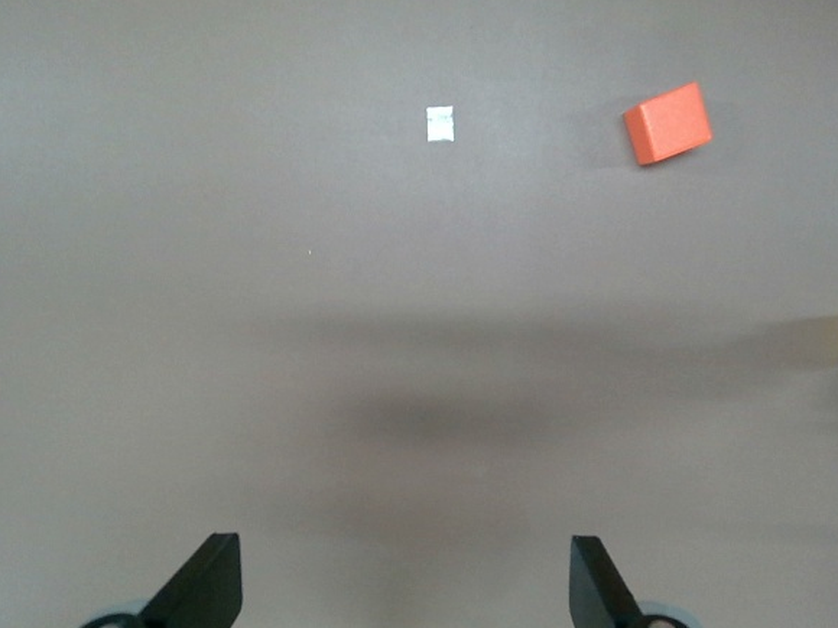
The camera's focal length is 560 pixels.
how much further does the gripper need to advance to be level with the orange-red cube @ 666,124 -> 32.0 centimeters
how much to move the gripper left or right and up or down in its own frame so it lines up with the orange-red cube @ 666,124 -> right: 19.7 centimeters; up: 21.2 centimeters
